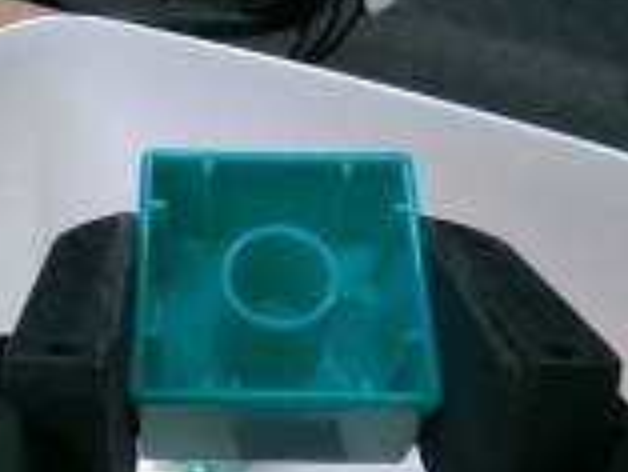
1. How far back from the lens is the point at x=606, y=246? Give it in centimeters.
23.2 centimeters, roughly.
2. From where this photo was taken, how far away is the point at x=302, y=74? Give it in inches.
Close to 9.6 inches.
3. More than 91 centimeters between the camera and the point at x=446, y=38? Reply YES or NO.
YES
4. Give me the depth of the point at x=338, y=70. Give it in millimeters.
It's roughly 1628 millimeters from the lens.
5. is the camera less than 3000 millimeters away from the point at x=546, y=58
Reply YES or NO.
YES
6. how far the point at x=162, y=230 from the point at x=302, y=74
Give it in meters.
Around 0.149 meters.
